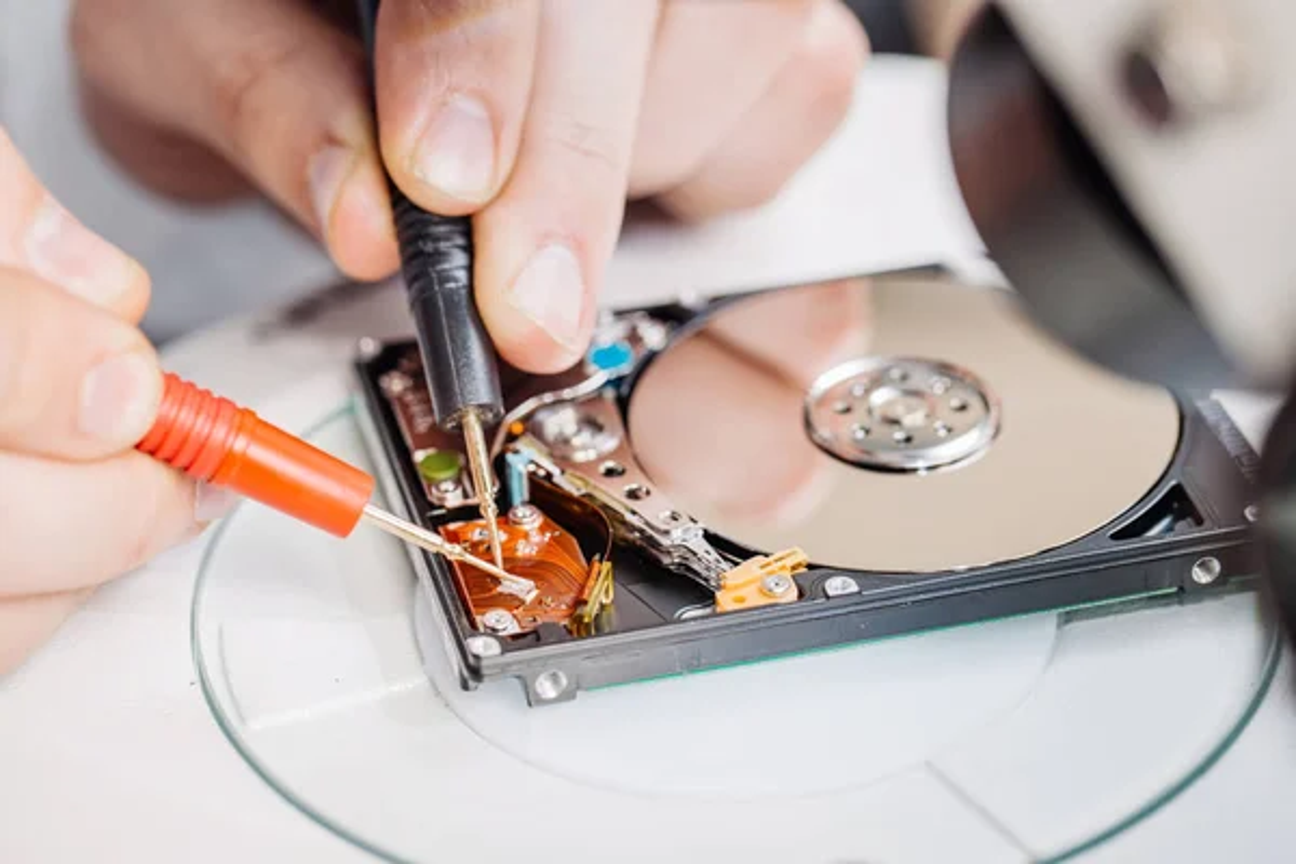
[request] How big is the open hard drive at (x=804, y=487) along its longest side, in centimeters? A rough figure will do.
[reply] Based on the photo, the length of the open hard drive at (x=804, y=487) is estimated at 10 cm.
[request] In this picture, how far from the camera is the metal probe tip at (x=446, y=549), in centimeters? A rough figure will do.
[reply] The depth of the metal probe tip at (x=446, y=549) is 25 cm.
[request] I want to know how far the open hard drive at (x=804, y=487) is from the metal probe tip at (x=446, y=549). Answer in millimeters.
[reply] The real-world distance between the open hard drive at (x=804, y=487) and the metal probe tip at (x=446, y=549) is approximately 44 mm.
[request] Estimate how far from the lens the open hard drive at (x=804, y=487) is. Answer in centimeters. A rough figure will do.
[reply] Seen from the camera, the open hard drive at (x=804, y=487) lies at a depth of 27 cm.
